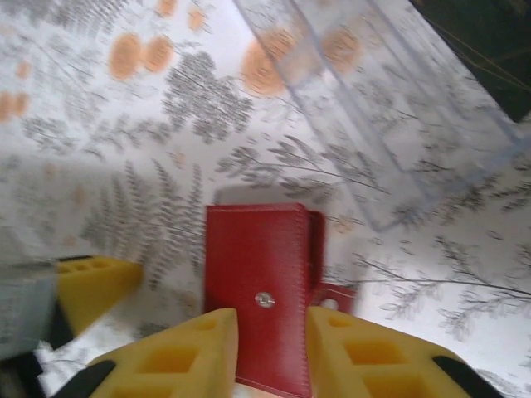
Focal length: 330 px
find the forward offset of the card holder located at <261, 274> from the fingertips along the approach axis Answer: 7.2 centimeters
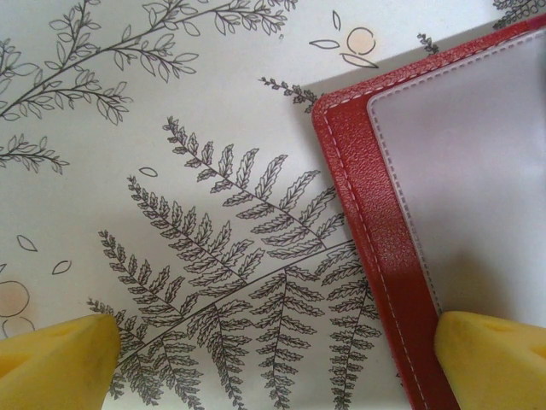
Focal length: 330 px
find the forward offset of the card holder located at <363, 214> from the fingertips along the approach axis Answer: 0.9 centimeters
